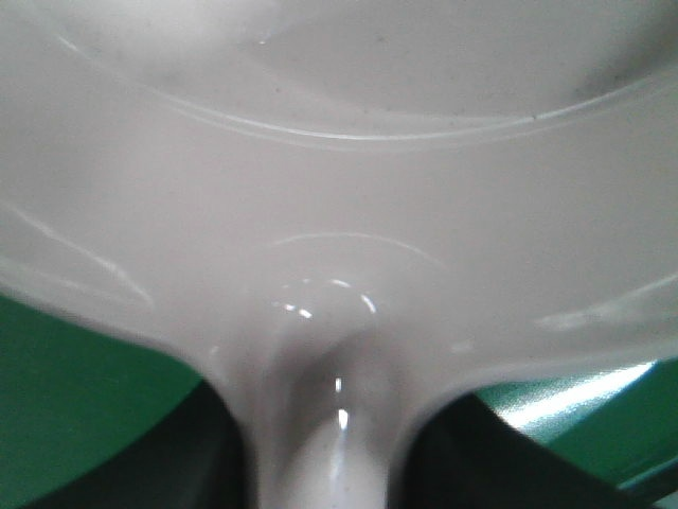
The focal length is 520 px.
1. Say which is more distant from the camera: point x=547, y=63 or point x=214, y=455.
point x=547, y=63
2. Give the depth of point x=546, y=297 relative to the camera. Measure in cm.
10.1cm
3. How far apart are point x=632, y=66 and point x=214, y=455 in real space, point to point (cm)?
10.6cm
4. Judge whether point x=328, y=64 lies more than 30cm away from the camera.
no
5. In this picture, how far from the camera is point x=632, y=66 (cm)?
10.7cm
